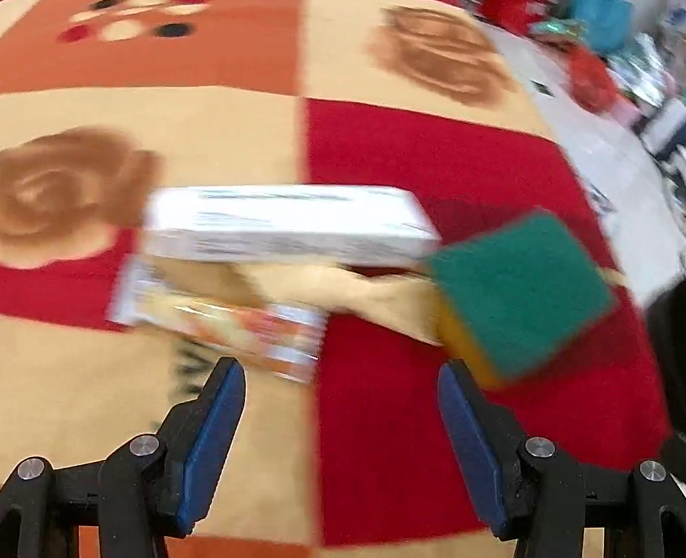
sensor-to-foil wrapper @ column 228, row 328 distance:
6.3 inches
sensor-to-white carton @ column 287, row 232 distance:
6.5 inches
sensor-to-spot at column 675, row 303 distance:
10.6 inches
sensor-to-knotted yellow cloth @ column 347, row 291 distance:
6.7 inches
